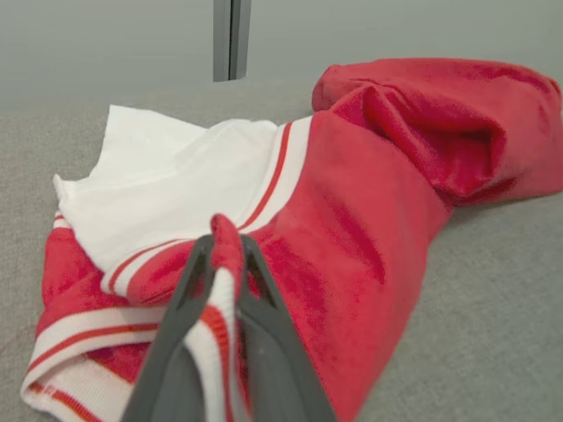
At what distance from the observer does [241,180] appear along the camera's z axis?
209mm

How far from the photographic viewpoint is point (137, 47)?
0.571 metres

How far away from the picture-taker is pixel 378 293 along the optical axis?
0.484 ft

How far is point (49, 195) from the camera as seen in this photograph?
0.691 feet

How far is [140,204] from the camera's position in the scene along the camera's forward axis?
198mm

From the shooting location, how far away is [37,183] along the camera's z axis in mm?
218

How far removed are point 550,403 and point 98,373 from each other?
17.5cm

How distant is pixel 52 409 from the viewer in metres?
0.125

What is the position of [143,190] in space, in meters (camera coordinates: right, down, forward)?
(-0.074, -0.011, 0.206)

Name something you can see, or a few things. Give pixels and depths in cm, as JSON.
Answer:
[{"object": "garment", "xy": [358, 216], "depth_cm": 16.2}]

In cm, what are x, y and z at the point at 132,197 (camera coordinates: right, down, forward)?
(-7.8, -0.7, 20.1)

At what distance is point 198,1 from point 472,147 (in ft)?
1.673

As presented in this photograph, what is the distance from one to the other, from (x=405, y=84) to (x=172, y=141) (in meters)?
0.138

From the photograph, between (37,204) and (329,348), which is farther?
(37,204)

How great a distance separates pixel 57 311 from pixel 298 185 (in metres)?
0.117

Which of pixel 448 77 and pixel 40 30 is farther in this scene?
pixel 40 30

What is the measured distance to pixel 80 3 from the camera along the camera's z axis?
0.502 metres

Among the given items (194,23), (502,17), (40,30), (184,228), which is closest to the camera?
(184,228)
